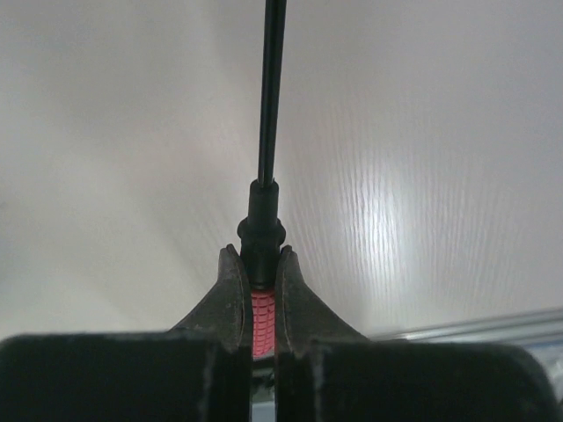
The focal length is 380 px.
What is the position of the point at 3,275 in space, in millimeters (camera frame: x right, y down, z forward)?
(-222, 52, 293)

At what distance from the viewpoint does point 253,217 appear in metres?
0.12

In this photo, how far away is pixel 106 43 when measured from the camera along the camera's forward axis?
0.17m

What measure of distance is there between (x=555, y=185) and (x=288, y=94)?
0.612 feet

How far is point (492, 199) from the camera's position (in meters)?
0.25

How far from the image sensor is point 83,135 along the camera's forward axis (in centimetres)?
20.8

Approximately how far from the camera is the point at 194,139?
0.21 m

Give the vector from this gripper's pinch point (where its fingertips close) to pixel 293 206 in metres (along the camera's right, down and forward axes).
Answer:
(0.014, -0.020, 0.101)

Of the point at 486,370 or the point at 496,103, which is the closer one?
the point at 486,370

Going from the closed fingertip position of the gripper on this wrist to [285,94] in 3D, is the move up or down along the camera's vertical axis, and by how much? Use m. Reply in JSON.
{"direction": "up", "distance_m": 0.077}

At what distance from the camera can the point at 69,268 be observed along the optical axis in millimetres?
289

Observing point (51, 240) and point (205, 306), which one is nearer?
point (205, 306)

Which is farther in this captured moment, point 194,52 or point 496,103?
point 496,103

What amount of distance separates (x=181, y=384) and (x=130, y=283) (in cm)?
30.0

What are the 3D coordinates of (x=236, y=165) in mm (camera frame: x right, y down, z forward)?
(-27, -27, 226)

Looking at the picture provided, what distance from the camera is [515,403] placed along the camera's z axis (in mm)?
31

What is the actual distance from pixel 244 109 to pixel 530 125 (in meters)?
0.16

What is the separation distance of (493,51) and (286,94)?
0.10 metres

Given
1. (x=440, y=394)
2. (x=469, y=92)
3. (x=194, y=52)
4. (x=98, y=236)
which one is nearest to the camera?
(x=440, y=394)

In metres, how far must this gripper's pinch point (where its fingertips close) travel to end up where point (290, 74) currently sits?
0.09

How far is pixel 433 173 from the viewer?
237mm

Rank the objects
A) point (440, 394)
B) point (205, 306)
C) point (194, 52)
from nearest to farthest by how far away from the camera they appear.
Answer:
point (440, 394), point (205, 306), point (194, 52)

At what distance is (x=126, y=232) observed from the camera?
0.862 feet

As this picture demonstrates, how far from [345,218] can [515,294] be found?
186mm

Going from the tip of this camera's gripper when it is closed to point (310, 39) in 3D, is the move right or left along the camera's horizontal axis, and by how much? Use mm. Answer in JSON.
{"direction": "right", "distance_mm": 20}

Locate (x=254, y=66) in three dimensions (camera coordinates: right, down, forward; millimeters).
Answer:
(-13, -71, 185)

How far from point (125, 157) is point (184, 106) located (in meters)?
0.05
